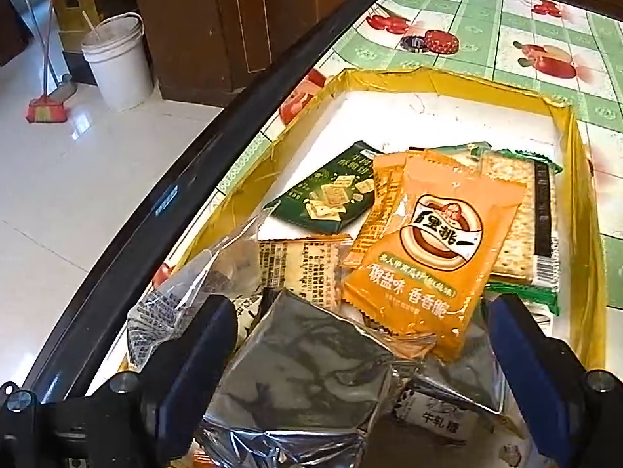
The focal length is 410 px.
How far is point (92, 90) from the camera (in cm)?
180.0
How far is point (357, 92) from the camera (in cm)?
32.9
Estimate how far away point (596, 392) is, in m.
0.07
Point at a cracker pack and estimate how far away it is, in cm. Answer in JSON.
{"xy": [520, 214], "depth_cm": 20.1}
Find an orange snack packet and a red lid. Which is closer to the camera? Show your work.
Orange snack packet: pixel (435, 247), depth ≈ 18.3 cm
Red lid: pixel (441, 42), depth ≈ 41.1 cm
Depths: 18.3 < 41.1
Answer: orange snack packet
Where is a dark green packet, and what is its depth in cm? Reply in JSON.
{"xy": [330, 188], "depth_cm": 24.6}
